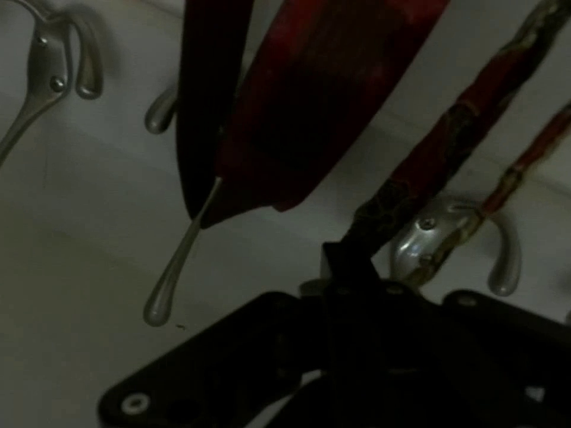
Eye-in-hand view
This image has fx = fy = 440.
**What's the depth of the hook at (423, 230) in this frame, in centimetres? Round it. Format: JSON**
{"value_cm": 18}

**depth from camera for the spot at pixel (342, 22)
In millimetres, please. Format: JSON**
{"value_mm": 129}

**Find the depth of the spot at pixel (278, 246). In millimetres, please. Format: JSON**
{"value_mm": 218}

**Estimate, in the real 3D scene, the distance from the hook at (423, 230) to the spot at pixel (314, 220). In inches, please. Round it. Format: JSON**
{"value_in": 2}

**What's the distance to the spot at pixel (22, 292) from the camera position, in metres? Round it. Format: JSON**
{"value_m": 0.21}

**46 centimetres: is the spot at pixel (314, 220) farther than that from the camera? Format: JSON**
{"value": false}

